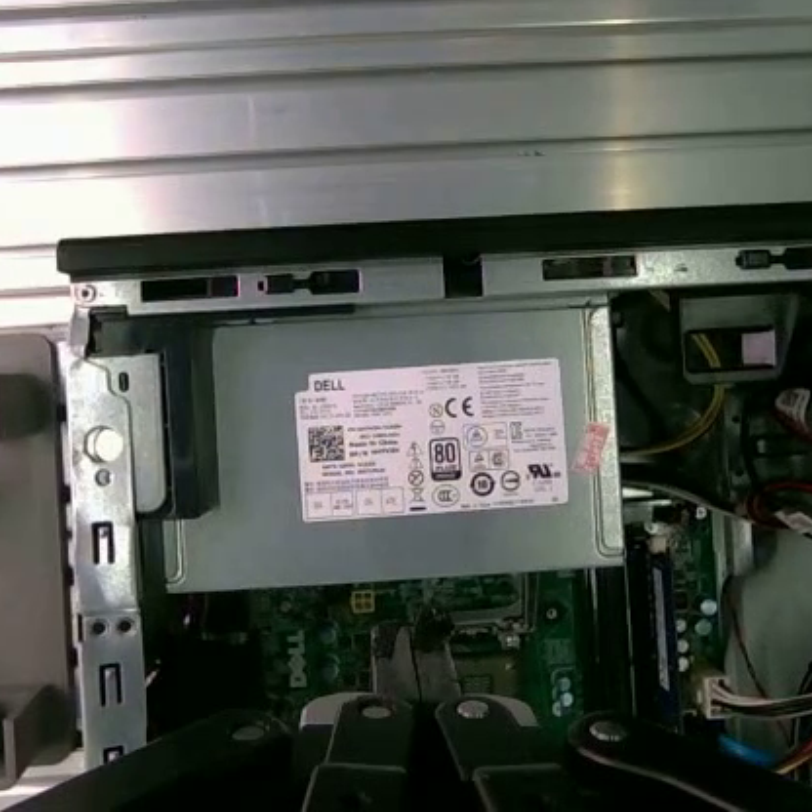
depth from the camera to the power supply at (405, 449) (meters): 0.22
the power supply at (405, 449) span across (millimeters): 76
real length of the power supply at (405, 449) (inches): 4
